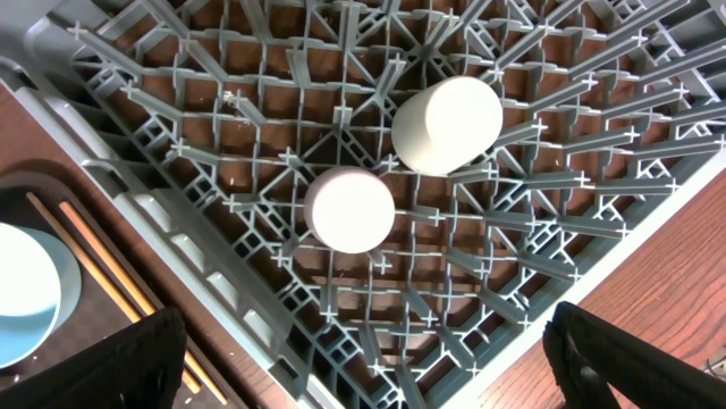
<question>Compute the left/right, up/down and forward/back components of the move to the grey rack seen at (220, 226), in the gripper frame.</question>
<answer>left by 5.2 inches, down by 3.6 inches and forward by 9.1 inches</answer>
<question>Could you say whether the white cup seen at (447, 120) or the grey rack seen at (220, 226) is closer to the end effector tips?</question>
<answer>the white cup</answer>
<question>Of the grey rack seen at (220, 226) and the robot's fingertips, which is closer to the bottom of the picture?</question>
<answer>the robot's fingertips</answer>
